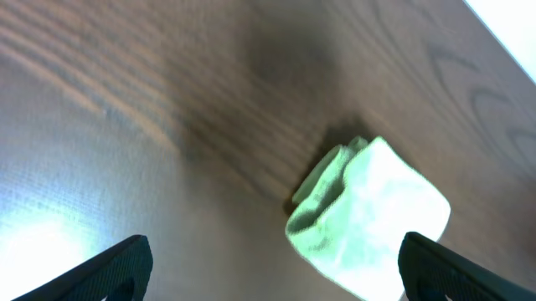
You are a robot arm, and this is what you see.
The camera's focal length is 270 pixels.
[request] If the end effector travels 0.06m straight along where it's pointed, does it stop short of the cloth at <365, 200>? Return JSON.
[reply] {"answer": true}
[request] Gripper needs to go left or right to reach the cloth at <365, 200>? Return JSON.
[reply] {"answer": "right"}
